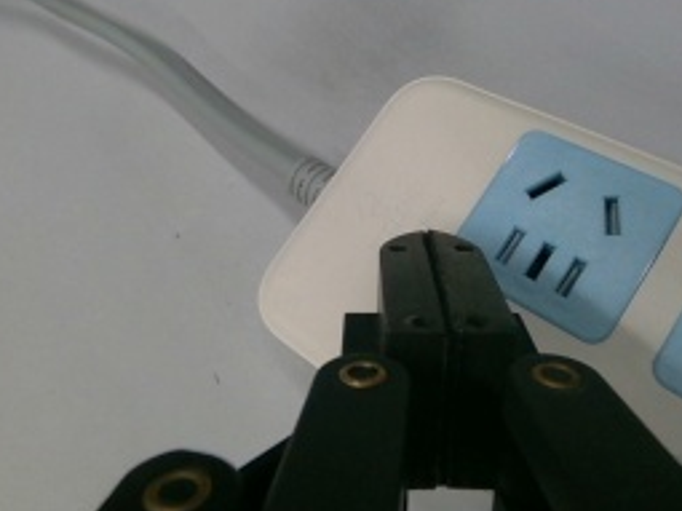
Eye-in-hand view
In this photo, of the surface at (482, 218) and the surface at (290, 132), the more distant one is the surface at (290, 132).
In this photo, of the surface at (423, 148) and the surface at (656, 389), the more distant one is the surface at (423, 148).
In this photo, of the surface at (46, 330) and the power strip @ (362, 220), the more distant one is the surface at (46, 330).
